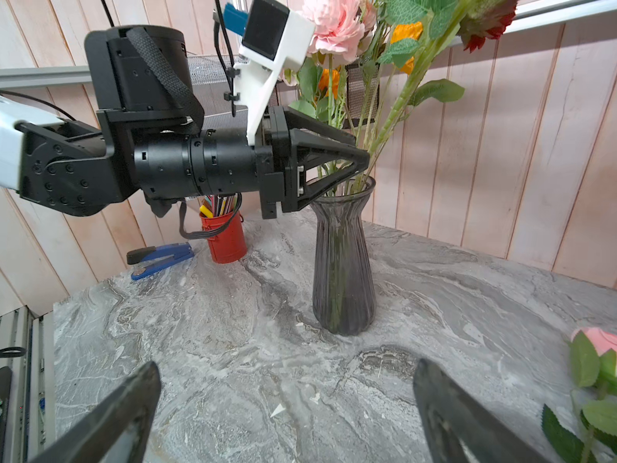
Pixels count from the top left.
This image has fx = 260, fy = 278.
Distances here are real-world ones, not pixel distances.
> Measure the straight-line distance from the spot at [353, 354] to the spot at [146, 343].
roughly 13.8 inches
> Measure the straight-line distance from the spot at [534, 358] to the spot at [58, 163].
roughly 21.8 inches
> Measure the straight-line distance from the spot at [284, 126] to the spot at [588, 355].
roughly 15.3 inches
> Give the depth of the spot at [353, 354] relative to the camera.
roughly 15.1 inches
> Could you figure out which of the spot at [284, 126] and the spot at [534, 358] is farther away?
the spot at [534, 358]
> Work out how far the spot at [536, 225] is from the camera's viewpoint.
roughly 19.5 inches
> In this picture, how far from the camera is the spot at [588, 355]?
roughly 11.9 inches
